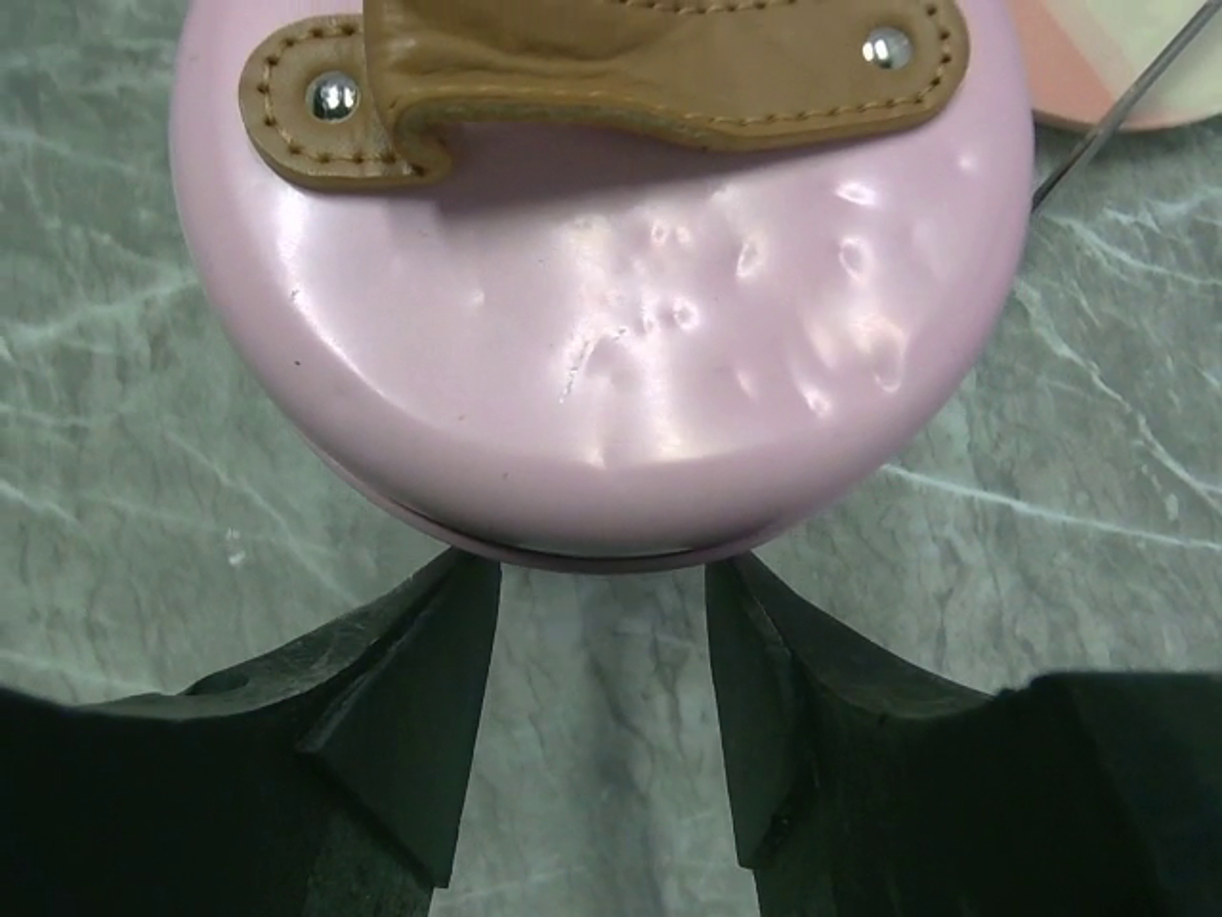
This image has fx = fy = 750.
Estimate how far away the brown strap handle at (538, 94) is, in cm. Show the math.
True size ≈ 7.7 cm
Endpoints: (241, 94), (953, 94)
Size in pixels = 953 − 241 = 712 px
Distance from the camera = focal length × true size ÷ size in pixels = 750 × 7.7 ÷ 712 = 8.1 cm
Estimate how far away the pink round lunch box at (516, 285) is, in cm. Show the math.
True size ≈ 9.0 cm
Endpoints: (205, 285), (1009, 285)
Size in pixels = 1009 − 205 = 804 px
Distance from the camera = focal length × true size ÷ size in pixels = 750 × 9.0 ÷ 804 = 8.4 cm
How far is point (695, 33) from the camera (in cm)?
8.0
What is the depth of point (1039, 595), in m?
0.253
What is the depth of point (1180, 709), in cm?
3.3
